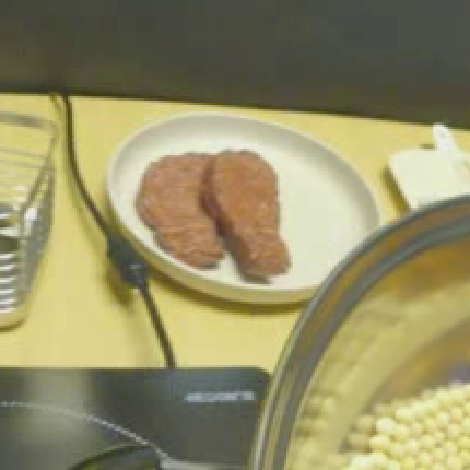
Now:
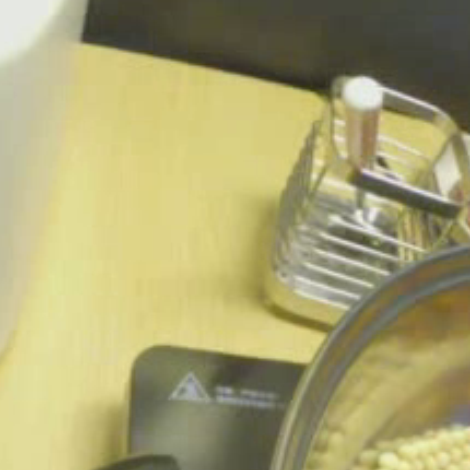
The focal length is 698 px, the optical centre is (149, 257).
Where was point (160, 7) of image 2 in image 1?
out of view
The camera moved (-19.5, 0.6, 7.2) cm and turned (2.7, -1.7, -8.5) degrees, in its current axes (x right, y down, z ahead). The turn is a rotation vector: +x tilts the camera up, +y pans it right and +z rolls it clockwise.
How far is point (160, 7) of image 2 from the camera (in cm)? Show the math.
In image 1: out of view, so can't triangulate
Estimated depth ≈ 51.6 cm
